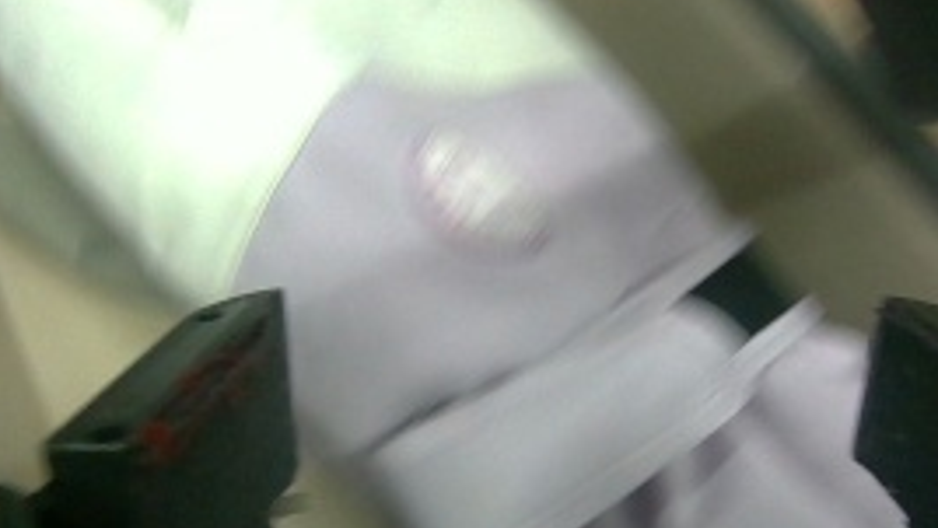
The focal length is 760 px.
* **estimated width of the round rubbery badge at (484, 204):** 0.028 meters
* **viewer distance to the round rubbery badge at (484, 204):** 0.141 meters
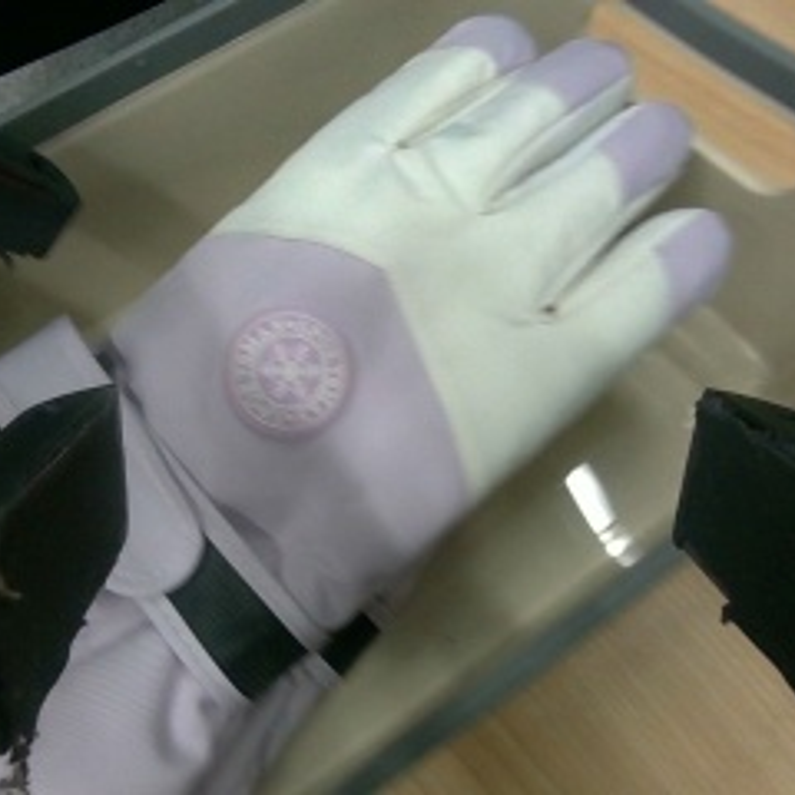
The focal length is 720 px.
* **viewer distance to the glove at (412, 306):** 0.170 meters
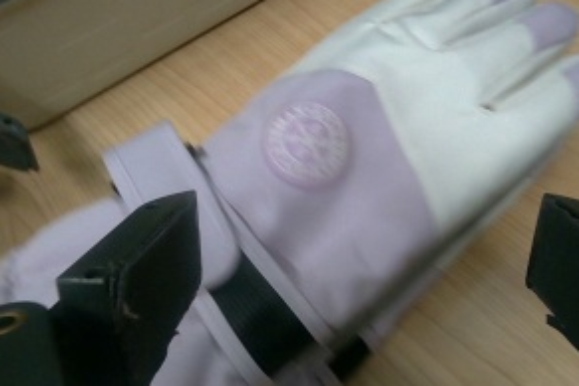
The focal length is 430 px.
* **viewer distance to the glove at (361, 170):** 0.140 meters
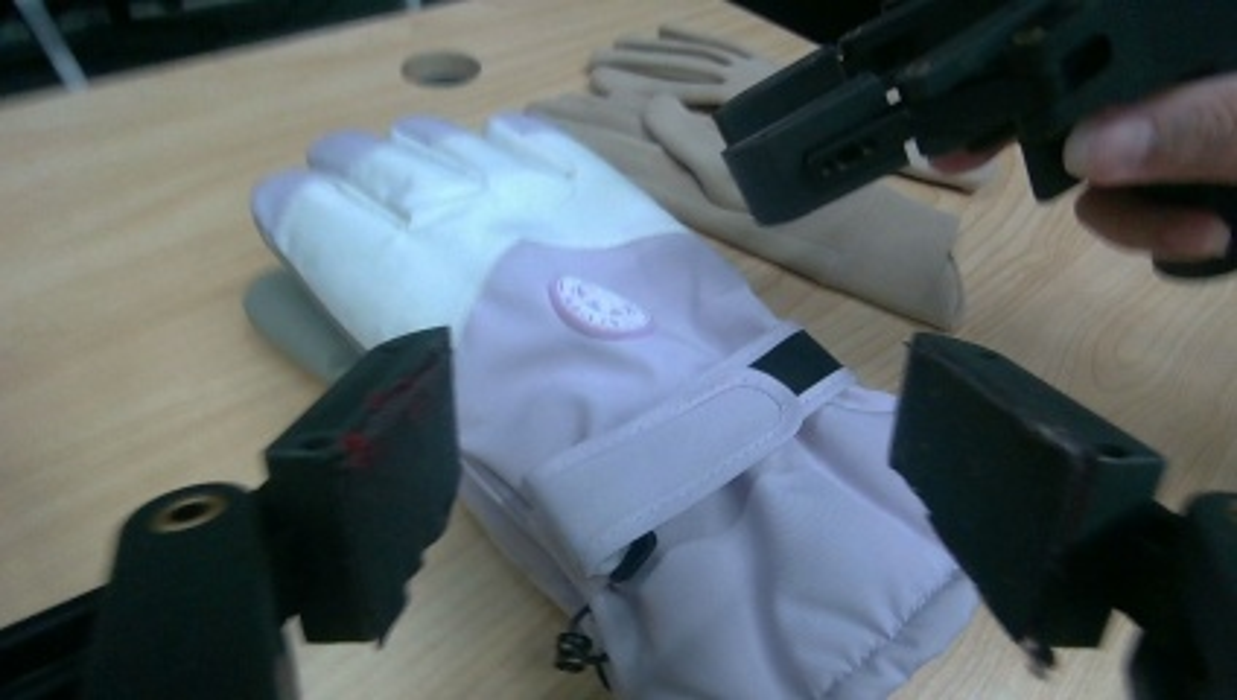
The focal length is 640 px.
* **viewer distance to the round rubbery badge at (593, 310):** 0.167 meters
